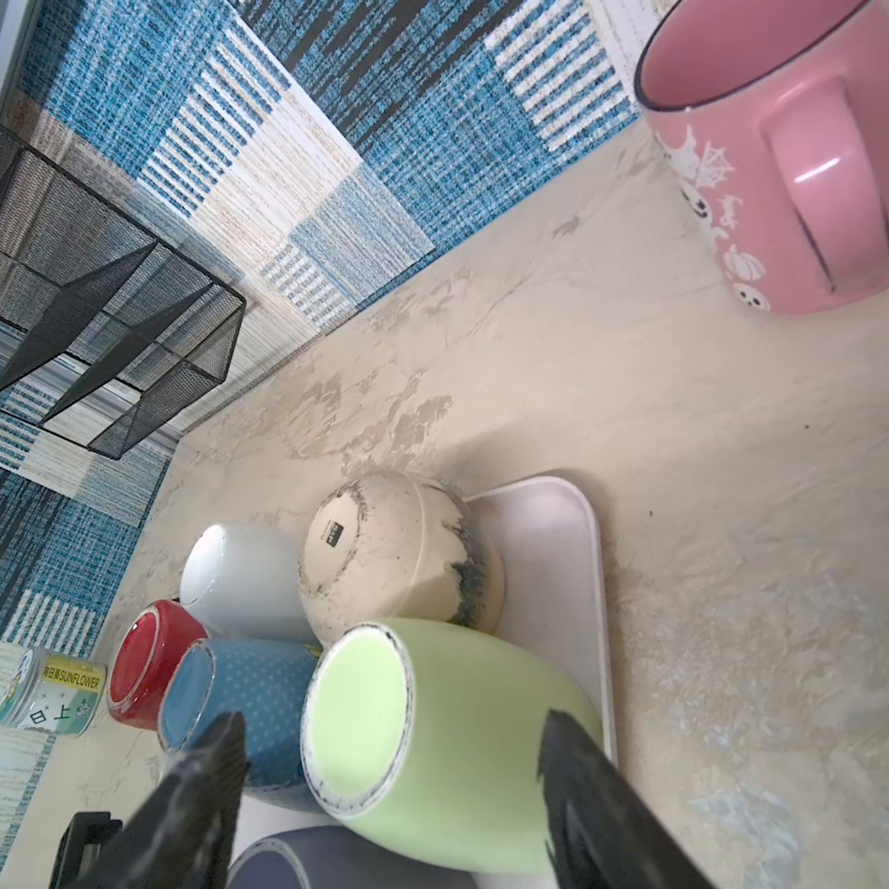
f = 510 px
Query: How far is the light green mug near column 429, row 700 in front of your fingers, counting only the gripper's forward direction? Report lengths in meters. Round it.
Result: 0.05 m
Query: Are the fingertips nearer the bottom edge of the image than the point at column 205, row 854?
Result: no
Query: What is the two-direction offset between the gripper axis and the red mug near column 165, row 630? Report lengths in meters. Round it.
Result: 0.17 m left / 0.19 m down
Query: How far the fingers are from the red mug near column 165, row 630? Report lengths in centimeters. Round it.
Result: 33 cm
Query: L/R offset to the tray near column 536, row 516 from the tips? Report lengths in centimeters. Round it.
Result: 8 cm right
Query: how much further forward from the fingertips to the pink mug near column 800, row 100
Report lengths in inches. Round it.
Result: 5 in
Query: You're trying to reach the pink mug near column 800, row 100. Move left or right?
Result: right
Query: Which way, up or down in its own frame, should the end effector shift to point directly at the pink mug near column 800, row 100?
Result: up
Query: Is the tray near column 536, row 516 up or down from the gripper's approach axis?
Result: down
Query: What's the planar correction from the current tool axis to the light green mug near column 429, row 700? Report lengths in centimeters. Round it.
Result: 1 cm right / 5 cm down
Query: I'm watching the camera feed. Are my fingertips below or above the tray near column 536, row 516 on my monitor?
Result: below
